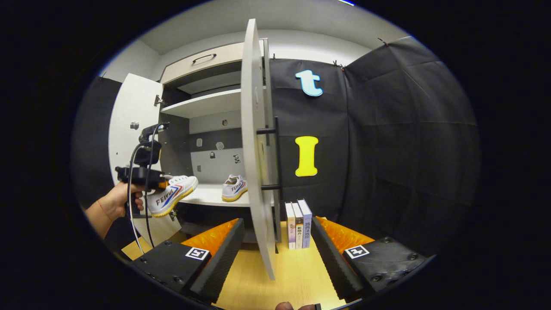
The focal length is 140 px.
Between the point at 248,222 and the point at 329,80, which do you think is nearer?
the point at 248,222

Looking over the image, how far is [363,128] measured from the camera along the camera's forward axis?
2.739 feet

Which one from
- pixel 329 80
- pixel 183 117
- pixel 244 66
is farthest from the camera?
pixel 329 80

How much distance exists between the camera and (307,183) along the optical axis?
3.326ft

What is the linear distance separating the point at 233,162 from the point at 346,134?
871mm

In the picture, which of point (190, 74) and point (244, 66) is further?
point (190, 74)

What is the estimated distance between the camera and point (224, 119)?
0.708m

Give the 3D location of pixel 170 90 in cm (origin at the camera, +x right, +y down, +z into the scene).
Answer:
(-53.3, -38.7, 45.3)

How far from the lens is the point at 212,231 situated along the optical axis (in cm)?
10.4

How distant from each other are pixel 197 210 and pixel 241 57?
926 millimetres

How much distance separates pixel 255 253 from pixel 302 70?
143.3 centimetres

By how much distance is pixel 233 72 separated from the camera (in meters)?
0.494

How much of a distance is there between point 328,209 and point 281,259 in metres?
0.741

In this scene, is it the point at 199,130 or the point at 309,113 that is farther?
the point at 309,113

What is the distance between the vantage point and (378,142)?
707 mm

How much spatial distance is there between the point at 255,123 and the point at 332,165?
945 millimetres

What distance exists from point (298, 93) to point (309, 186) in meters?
0.812

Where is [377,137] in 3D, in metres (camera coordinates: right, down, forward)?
(0.652, -0.155, 0.708)

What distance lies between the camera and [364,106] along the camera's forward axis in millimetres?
787

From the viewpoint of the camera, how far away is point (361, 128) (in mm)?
853

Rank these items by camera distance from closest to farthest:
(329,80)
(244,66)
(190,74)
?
(244,66), (190,74), (329,80)

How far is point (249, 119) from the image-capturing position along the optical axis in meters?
0.175

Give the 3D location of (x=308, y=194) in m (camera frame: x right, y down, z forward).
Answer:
(0.245, 0.323, 1.024)
